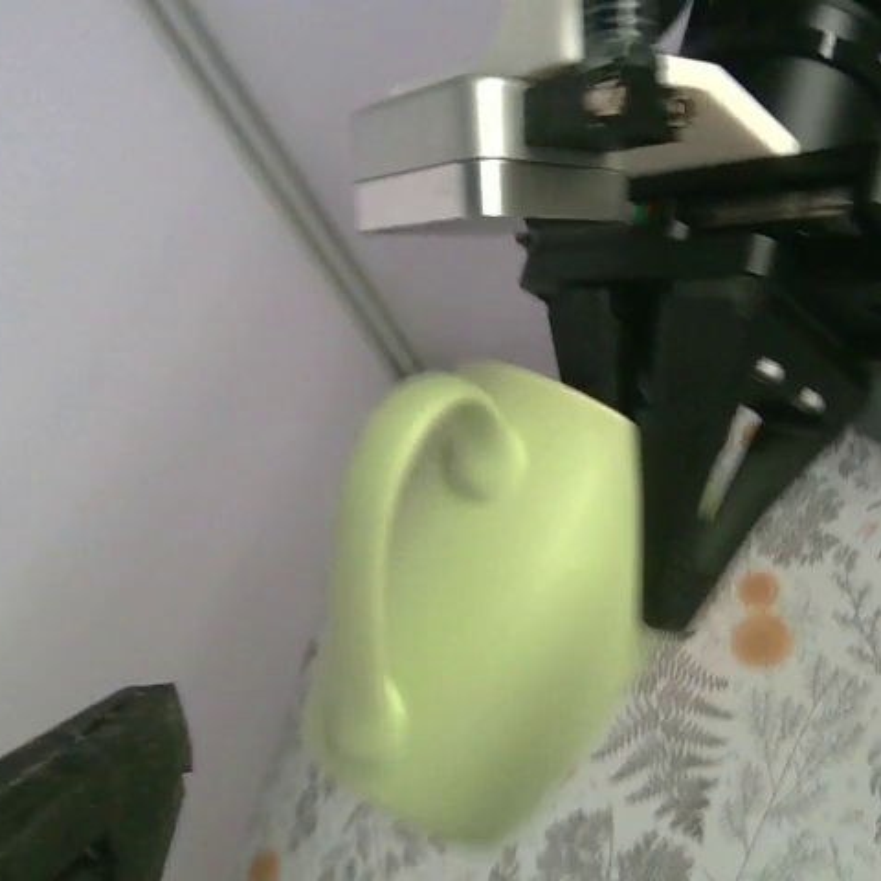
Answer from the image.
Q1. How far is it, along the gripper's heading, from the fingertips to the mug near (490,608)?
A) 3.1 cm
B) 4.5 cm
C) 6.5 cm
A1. C

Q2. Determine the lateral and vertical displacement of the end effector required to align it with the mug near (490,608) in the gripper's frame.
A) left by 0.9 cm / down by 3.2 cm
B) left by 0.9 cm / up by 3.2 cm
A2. A

